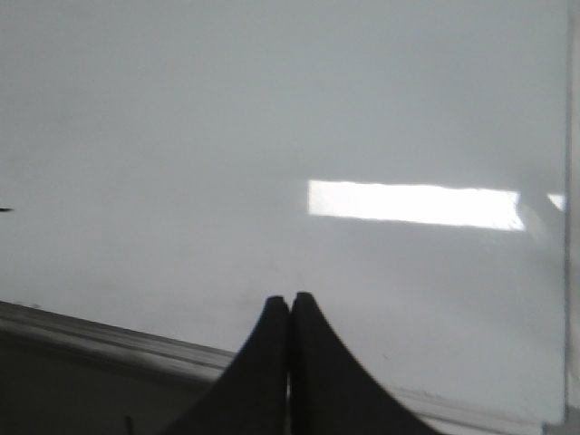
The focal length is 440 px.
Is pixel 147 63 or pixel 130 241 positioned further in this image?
pixel 147 63

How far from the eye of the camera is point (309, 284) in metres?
0.28

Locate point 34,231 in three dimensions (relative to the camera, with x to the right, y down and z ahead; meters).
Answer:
(-0.188, 0.017, 0.325)

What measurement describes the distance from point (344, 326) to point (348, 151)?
12.3cm

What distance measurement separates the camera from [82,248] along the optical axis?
1.028 feet

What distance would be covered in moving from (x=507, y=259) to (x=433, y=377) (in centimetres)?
8.6

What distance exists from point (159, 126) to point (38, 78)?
0.13 meters

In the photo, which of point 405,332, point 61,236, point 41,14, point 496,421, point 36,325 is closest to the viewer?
point 496,421

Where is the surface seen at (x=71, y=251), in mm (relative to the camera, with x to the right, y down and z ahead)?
(-156, 30, 313)

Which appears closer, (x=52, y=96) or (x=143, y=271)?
(x=143, y=271)

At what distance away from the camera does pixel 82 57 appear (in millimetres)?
392

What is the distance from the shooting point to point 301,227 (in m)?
0.30

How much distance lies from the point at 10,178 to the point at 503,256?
36.1cm

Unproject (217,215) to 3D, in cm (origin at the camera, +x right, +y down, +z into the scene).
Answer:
(-5.4, 0.5, 31.3)

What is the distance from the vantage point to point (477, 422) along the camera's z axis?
23.5 cm

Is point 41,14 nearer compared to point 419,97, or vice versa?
point 419,97

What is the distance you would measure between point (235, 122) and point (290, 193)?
0.08 m

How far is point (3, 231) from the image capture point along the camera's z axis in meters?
0.33

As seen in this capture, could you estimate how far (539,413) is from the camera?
0.23 meters

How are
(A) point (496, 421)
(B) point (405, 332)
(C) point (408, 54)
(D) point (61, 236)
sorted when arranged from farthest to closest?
(C) point (408, 54), (D) point (61, 236), (B) point (405, 332), (A) point (496, 421)

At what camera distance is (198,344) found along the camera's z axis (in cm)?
27.4

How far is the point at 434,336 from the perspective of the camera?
0.26m

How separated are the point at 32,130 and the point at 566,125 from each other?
0.40m
